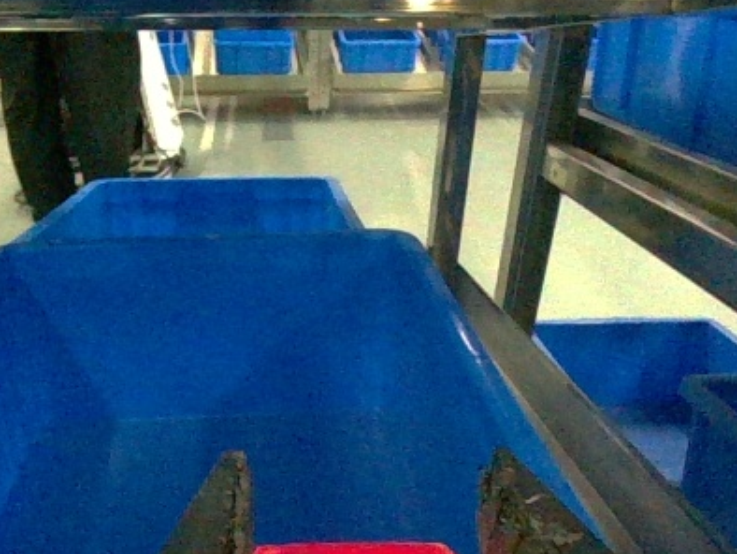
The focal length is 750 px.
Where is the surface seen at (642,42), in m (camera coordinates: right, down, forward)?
(0.325, -0.280, 0.943)

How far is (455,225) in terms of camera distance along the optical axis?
1.033 m

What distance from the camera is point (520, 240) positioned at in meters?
1.015

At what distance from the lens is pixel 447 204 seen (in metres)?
1.027

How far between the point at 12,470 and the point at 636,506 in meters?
0.457

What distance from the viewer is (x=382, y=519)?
52.7 cm

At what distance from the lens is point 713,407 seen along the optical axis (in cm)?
76.9

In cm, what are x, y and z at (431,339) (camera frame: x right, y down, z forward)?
(3.9, 4.1, 49.1)

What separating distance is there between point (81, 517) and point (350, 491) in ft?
0.637

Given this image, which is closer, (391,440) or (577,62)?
(391,440)

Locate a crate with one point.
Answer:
[68,403]

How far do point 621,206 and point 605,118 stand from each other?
18.9 cm

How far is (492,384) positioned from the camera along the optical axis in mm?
393

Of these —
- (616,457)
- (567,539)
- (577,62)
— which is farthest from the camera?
(577,62)

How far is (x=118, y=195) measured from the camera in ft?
3.207

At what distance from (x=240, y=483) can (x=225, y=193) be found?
3.092 feet

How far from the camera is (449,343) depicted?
44.9 cm

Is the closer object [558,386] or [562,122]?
[558,386]
